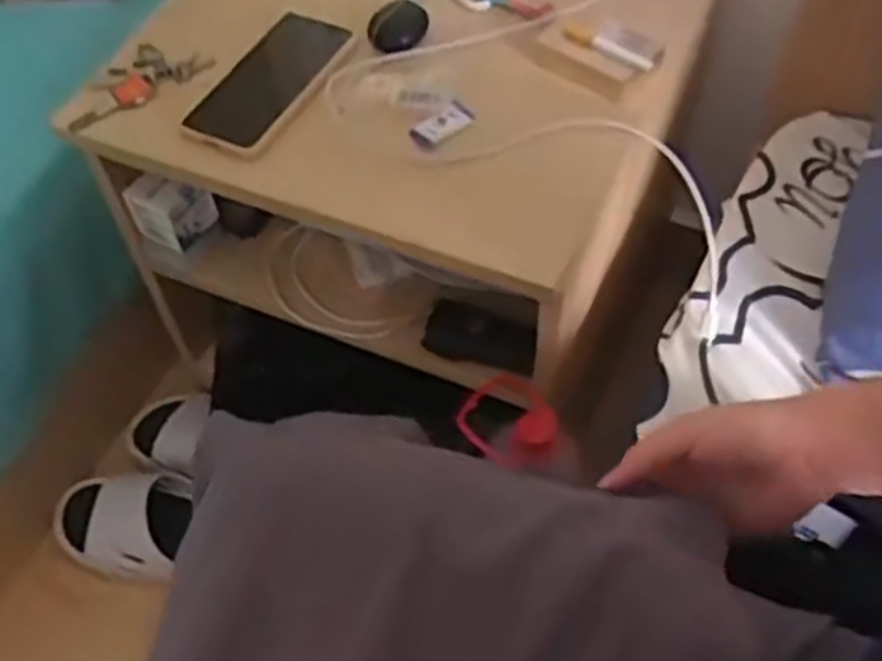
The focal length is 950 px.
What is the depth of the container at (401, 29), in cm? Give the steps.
Edges: (367, 26), (428, 26)
True size: about 5.2 cm
Apparent size = 428 - 367 = 61 px
Distance = focal length * true size / apparent size = 950 * 5.2 / 61 = 81.0 cm
